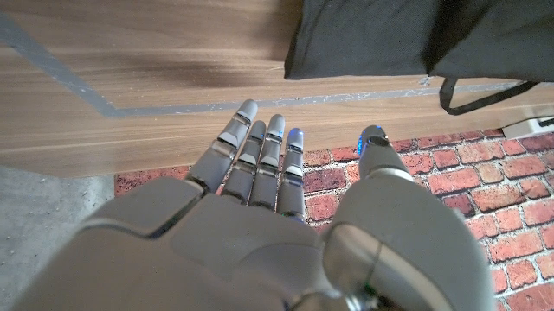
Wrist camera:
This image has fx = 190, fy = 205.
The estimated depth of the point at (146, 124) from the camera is 26.1 cm.
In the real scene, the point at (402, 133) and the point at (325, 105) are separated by 34.4 cm, point to point.
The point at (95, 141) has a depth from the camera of 27.9 cm.
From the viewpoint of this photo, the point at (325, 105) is 30.0 cm away.
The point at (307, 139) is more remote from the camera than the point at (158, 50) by 27.9 cm.
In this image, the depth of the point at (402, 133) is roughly 52.4 cm.
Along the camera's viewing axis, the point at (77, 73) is 16.5 cm out.
